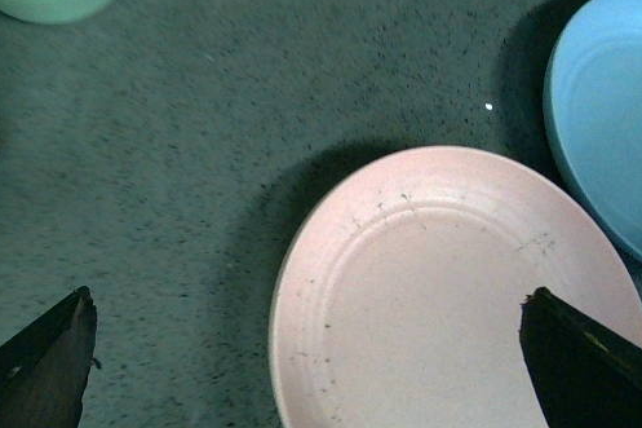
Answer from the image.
<question>fingers -> the pink plate @ [406, 397]: lateral, vertical, depth? Give it in inches.</question>
<answer>2.9 inches to the right, 6.7 inches down and 4.5 inches forward in the hand's frame.</answer>
